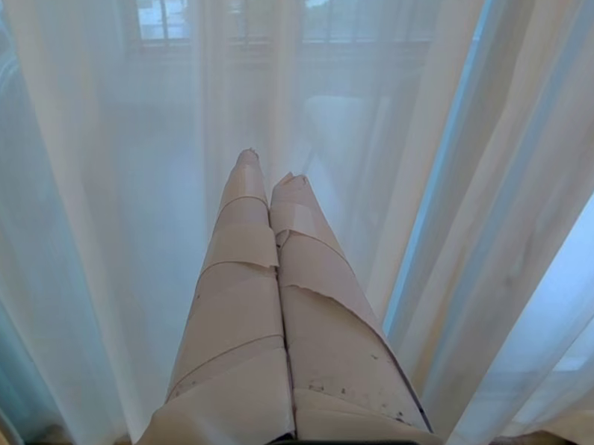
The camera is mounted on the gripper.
Question: which of the surface at [533, 355] and the surface at [530, 422] does the camera see from farther away
Answer: surface at [530, 422]

Question: What distance is the surface at [495, 428] from the camera at, in centimeters? No need to be exact. Digits only.
Answer: 114

Question: Measure the surface at [492, 436] to the surface at [495, 428], straight line. (Unit: centimeters) No need to be exact. Digits only.
Answer: 2

Question: How far does the surface at [492, 436] lie from the point of view of this shot, in centimeters? No need to be exact. Digits only.
Answer: 115

Question: Report the depth value at the surface at [537, 413]. (Unit: centimeters) No need to be exact. Digits only.
Answer: 115

